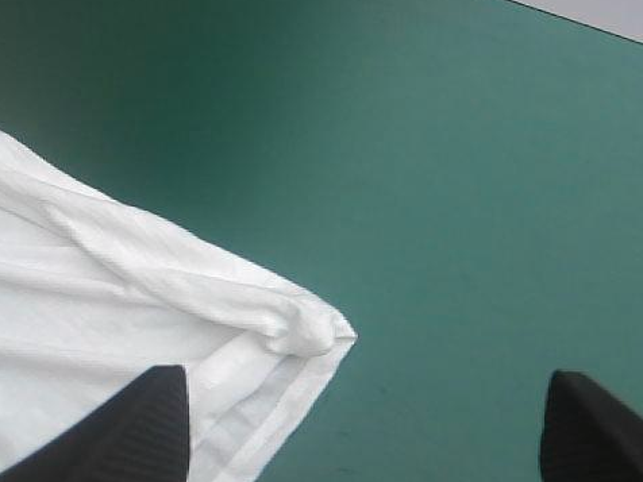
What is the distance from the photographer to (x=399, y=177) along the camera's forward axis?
0.512 m

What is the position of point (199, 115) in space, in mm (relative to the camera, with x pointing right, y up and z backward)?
(-93, 97, -520)

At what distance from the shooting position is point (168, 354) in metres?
0.436

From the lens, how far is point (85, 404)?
16.51 inches

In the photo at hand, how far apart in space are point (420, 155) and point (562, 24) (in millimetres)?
205

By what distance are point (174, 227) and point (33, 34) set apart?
0.205m

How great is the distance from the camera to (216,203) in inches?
19.23

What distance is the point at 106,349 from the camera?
0.432 m

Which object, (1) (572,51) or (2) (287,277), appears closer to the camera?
(2) (287,277)

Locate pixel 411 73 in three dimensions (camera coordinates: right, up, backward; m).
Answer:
(0.075, 0.141, -0.557)

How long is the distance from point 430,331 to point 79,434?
383 millimetres

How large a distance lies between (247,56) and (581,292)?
321 mm

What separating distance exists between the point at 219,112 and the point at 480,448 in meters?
0.311

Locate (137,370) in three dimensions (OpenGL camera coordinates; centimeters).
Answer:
(-11.6, -8.2, -43.0)

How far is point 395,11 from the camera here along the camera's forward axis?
0.586 metres

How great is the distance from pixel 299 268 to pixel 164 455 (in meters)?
0.364

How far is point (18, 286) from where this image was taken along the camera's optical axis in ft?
1.466

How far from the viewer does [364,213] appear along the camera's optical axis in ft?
1.626

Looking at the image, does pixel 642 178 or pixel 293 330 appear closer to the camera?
pixel 293 330

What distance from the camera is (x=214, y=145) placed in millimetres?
509
